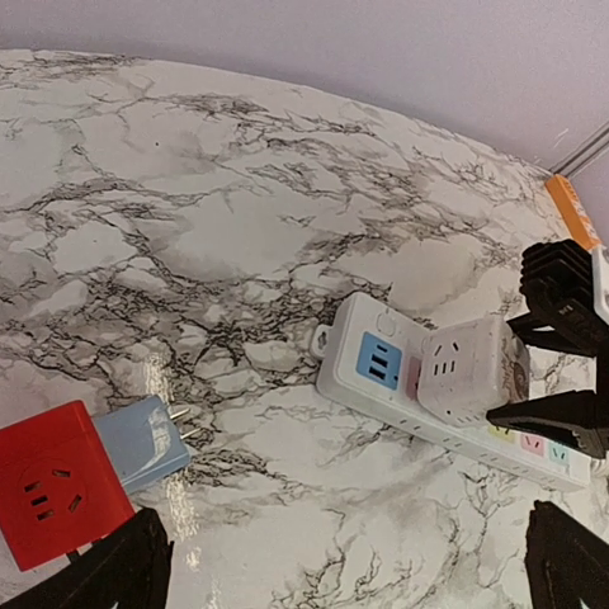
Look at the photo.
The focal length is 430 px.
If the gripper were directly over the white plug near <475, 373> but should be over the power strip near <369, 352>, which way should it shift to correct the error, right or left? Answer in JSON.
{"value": "left"}

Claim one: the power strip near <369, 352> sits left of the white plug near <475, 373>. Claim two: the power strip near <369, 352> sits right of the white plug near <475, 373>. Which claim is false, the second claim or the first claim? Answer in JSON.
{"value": "the second claim"}

